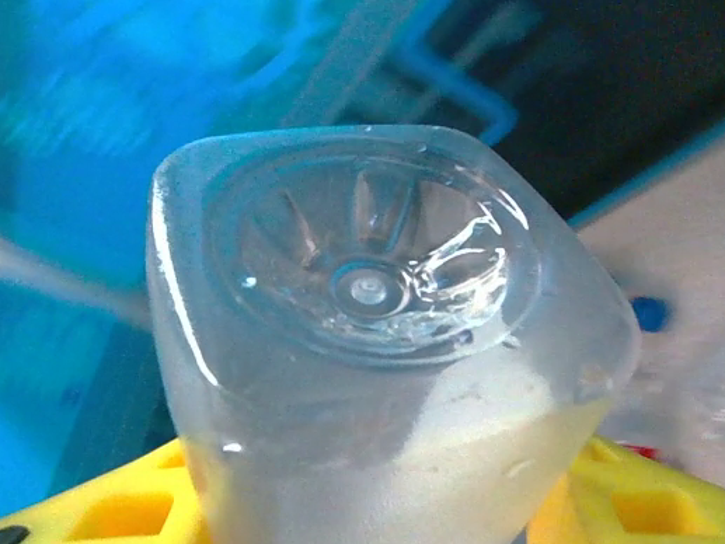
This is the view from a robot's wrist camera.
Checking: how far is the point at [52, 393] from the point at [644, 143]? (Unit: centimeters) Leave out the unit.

87.9

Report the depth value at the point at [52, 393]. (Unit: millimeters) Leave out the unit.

851

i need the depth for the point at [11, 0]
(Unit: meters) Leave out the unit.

0.518

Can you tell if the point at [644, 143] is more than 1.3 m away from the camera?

No

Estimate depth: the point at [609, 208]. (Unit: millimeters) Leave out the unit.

592

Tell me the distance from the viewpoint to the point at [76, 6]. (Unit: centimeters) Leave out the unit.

51.2

